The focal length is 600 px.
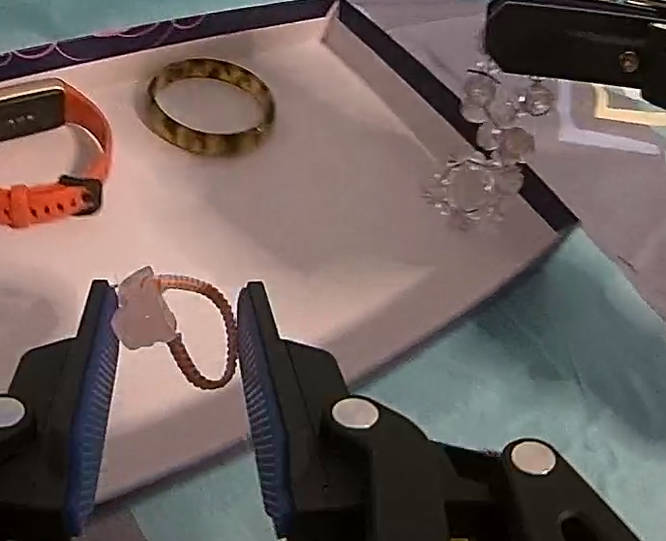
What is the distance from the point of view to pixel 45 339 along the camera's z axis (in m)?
0.181

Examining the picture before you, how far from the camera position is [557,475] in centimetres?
7.7

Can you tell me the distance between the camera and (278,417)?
0.087 meters

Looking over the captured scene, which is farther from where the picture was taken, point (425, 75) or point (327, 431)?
point (425, 75)

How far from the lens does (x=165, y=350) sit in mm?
195

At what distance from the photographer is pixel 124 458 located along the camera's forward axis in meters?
0.170

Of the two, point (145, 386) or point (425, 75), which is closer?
point (145, 386)

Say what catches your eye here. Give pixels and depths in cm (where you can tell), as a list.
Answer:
- tortoiseshell bangle (211, 108)
- tray (375, 291): 23.9 cm

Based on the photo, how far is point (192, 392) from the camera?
0.191 meters

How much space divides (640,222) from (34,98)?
334 millimetres

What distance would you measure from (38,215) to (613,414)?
0.831 feet

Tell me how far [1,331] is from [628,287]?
0.953 feet

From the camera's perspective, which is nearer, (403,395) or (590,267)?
(403,395)

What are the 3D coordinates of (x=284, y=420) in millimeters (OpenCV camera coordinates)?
(-6, 22, 86)

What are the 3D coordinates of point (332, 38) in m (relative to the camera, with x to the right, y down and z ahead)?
(0.003, -0.134, 0.329)

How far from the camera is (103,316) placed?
0.105 m

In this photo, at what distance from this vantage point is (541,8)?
13.6cm

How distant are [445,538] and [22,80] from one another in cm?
24.6
